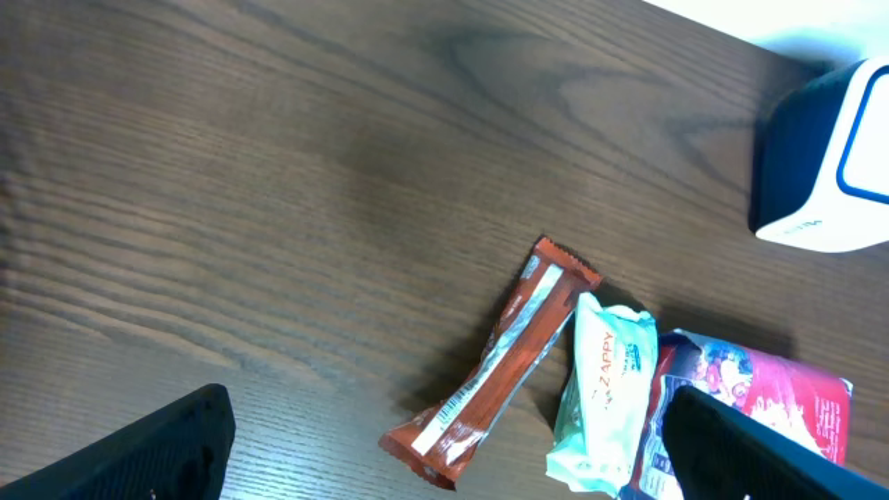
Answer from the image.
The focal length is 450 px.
> Centring the packet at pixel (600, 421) horizontally in the frame: does it need to travel right or left?
left
> what's the camera-frame offset from the orange snack bar at pixel (434, 443) to the packet at pixel (600, 421) (left/right, up/down, forward/back)? Answer in m. Use signs: + is right and up and forward.
0.097, 0.009, 0.010
